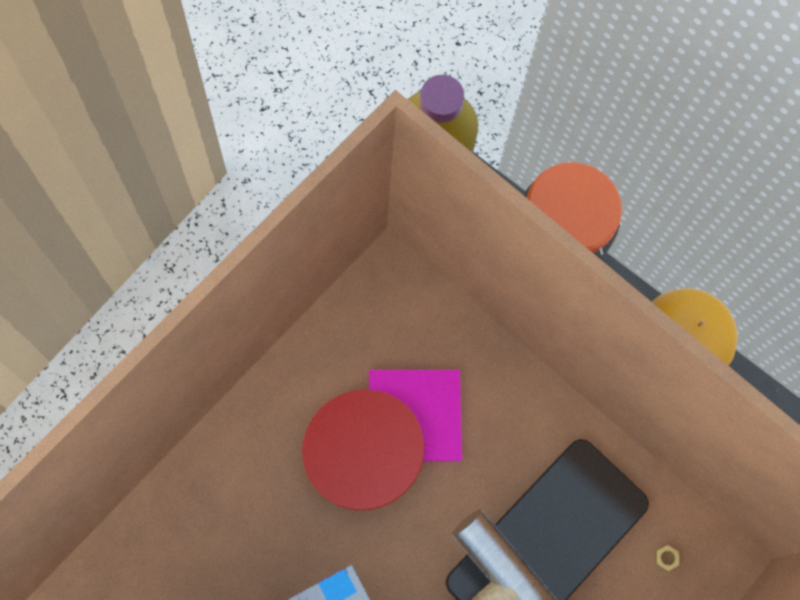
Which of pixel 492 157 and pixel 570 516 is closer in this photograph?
pixel 570 516

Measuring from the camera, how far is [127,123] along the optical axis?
125.4 centimetres

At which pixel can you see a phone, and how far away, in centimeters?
(563, 522), 85.9 centimeters

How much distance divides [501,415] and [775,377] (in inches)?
27.50

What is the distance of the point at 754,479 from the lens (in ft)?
2.513

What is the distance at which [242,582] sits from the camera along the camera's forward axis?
0.846 meters

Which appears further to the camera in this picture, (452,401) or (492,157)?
(492,157)

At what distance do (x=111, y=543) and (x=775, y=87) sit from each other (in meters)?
0.660

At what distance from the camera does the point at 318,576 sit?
2.786 ft

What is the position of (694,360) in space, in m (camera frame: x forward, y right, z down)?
(0.688, 0.173, 0.036)

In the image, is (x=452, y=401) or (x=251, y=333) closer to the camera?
(x=251, y=333)

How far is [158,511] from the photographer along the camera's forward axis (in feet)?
2.816

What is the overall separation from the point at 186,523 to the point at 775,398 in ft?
1.498

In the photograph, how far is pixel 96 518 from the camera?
32.91 inches

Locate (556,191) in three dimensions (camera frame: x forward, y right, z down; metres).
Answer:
(0.816, 0.109, -0.076)

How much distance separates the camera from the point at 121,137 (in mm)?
1263

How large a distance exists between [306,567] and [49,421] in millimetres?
747

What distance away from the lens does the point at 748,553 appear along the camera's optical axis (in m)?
0.865
